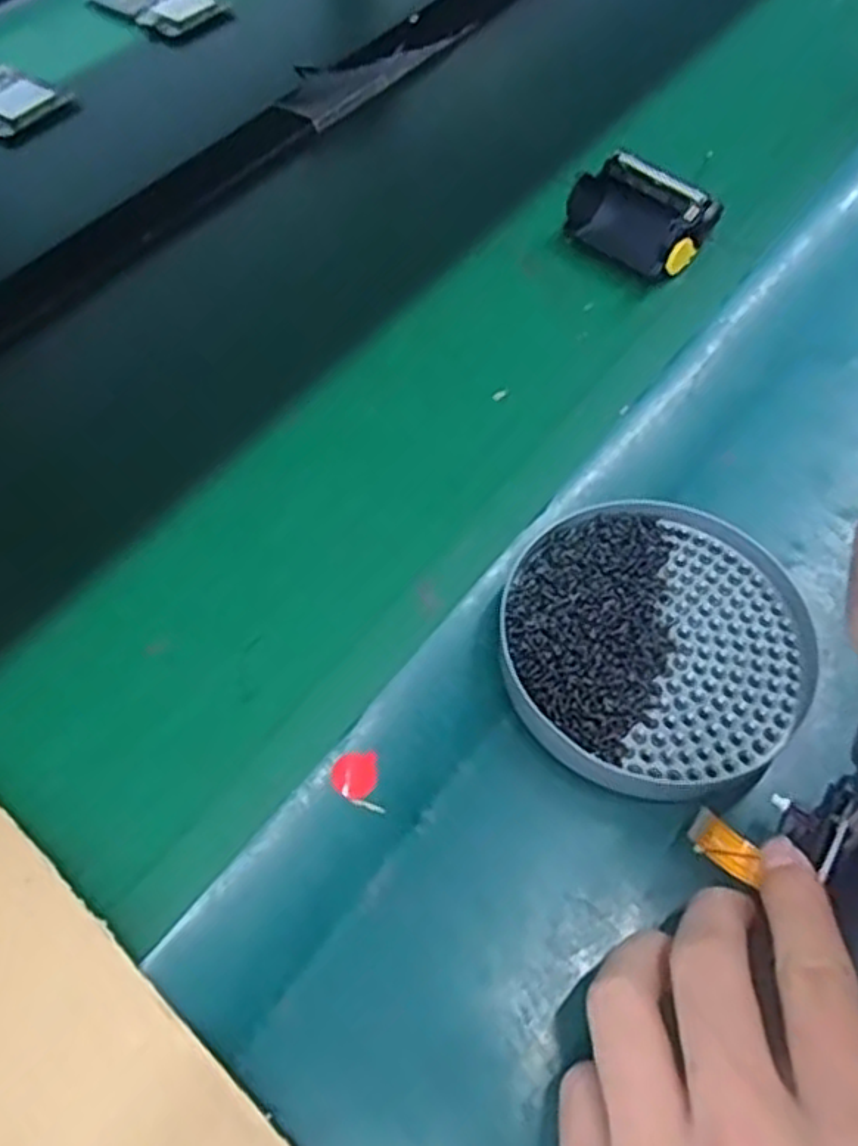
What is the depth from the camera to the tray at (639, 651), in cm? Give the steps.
Opposite edges: (499, 647), (818, 647)
Real span parallel to the image plane: about 12.2 cm
Apparent span = 818 - 499 = 319 px
Focal length: about 880 px
Depth = focal length * real span / apparent span = 880 * 12.2 / 319 = 33.7 cm
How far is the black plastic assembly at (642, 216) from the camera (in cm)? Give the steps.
Opposite edges: (572, 186), (699, 251)
Real span parallel to the image plane: about 7.8 cm
Apparent span = sqrt((699 - 572)^2 + (251 - 186)^2) = 143 px
Depth = focal length * real span / apparent span = 880 * 7.8 / 143 = 48.0 cm
